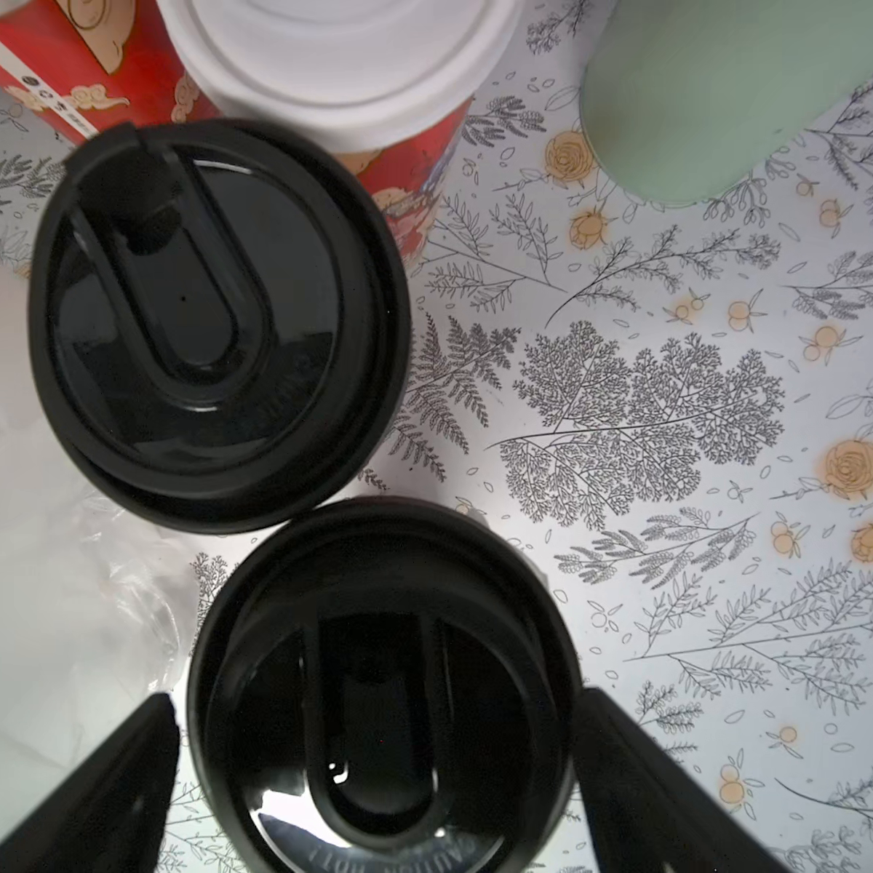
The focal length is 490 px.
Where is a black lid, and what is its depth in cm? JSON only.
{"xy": [220, 316], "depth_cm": 9.8}
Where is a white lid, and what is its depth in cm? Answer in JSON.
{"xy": [356, 70], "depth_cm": 10.5}
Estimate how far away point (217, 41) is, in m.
0.108
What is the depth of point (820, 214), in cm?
26.7
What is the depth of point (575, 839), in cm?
27.3
